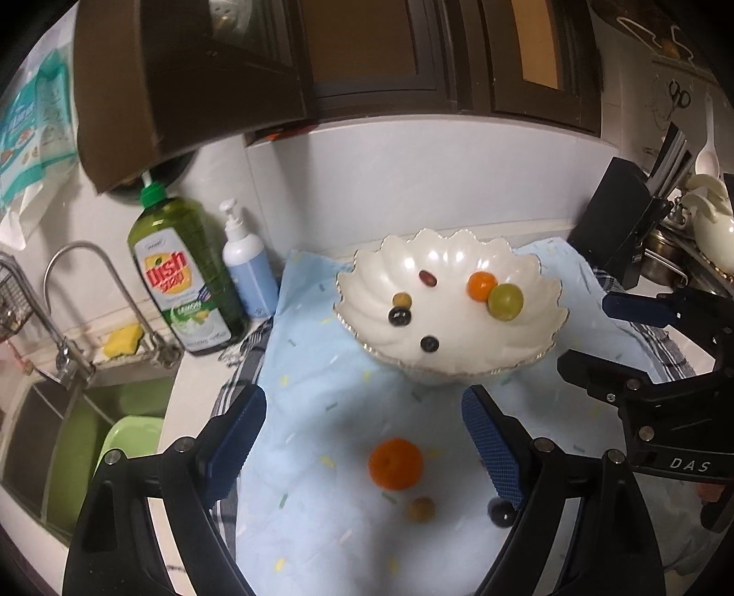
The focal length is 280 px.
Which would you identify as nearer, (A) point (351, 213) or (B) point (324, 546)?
(B) point (324, 546)

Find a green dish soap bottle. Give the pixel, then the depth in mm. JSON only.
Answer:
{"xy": [188, 284], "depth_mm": 296}

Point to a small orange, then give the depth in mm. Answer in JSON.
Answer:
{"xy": [480, 285], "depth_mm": 357}

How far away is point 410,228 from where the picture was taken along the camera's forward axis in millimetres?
432

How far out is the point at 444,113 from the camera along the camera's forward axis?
0.368 m

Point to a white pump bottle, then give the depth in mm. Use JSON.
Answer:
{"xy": [246, 271], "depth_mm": 344}

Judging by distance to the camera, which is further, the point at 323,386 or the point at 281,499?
the point at 323,386

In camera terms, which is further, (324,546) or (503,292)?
(503,292)

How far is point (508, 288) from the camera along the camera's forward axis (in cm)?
31.6

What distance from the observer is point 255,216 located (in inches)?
14.71

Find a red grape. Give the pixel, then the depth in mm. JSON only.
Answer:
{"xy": [427, 278], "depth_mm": 410}

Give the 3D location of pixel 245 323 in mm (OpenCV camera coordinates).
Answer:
(-174, 18, 390)

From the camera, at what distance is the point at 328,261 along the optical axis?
0.421 m

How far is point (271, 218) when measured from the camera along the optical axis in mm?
381

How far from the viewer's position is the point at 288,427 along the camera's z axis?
0.868ft

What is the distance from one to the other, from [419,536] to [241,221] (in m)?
0.395

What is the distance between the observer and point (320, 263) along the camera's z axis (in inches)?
16.53

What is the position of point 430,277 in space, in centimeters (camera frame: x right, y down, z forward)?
(9.9, -5.1, 40.9)

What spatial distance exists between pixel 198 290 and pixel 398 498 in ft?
1.040

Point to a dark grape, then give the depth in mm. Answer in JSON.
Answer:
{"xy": [501, 512], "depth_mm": 160}

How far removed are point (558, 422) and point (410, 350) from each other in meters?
0.189

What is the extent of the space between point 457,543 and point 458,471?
0.070 metres

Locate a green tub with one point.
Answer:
(124,440)
